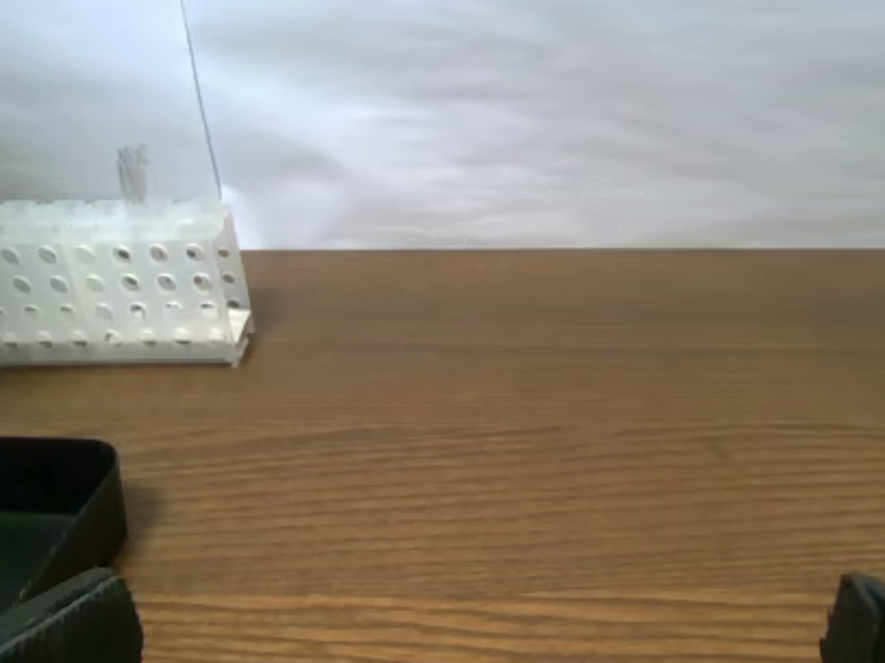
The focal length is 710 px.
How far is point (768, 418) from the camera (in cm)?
42.0
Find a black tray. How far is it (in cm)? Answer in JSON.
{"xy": [7, 522], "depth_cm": 34.2}
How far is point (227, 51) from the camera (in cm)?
52.8
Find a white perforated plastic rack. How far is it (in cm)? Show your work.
Position in the image: (70, 281)
Edges: (80, 204), (82, 362)
Span in pixels = sqrt((82 - 80)^2 + (362 - 204)^2) = 158 px
Real span: about 10.1 cm
Depth = focal length * real span / span in pixels = 710 * 10.1 / 158 = 45.4 cm
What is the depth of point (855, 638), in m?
0.088
